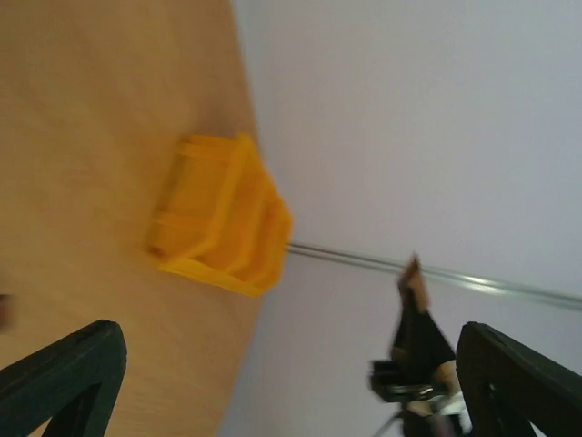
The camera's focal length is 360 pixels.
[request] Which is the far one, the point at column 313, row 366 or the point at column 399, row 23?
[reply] the point at column 313, row 366
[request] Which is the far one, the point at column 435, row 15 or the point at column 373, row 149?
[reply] the point at column 373, row 149
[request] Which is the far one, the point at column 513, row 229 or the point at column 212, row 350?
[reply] the point at column 513, row 229
